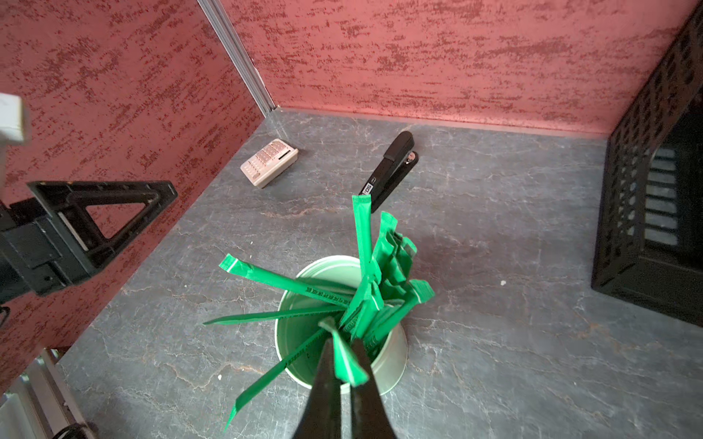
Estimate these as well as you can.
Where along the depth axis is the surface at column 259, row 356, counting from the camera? 36.5 cm.
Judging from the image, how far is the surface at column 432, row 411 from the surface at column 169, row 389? 38.1 cm.
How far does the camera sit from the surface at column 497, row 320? 31.0 cm.
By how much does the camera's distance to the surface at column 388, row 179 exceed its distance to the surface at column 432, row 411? 18.9 cm.
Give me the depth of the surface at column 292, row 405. 32.0 cm.
